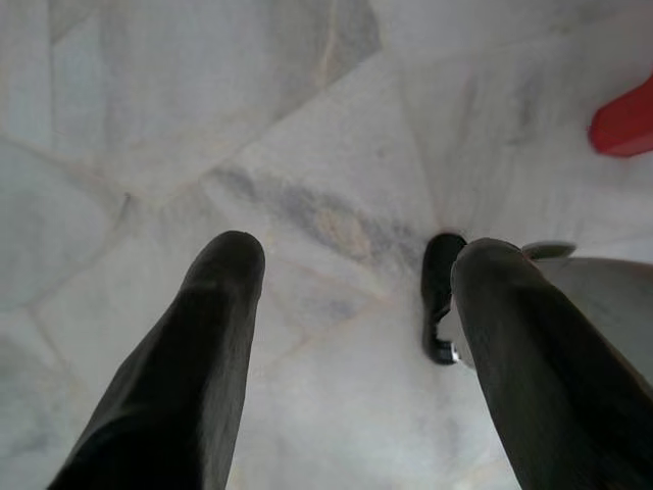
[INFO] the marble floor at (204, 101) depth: 66 cm.
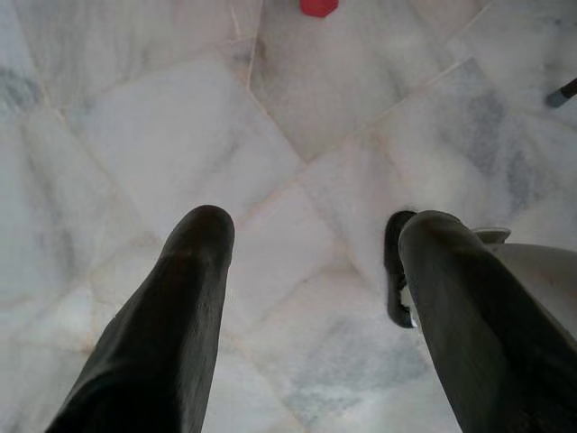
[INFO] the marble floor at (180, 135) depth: 65 cm.
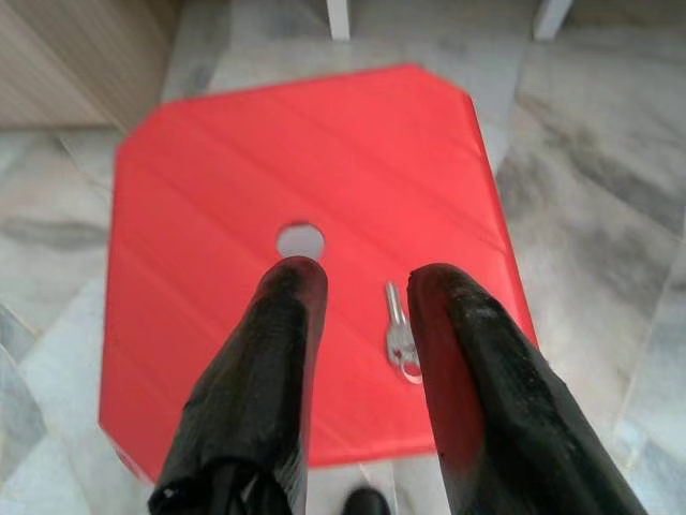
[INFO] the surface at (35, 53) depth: 61 cm.
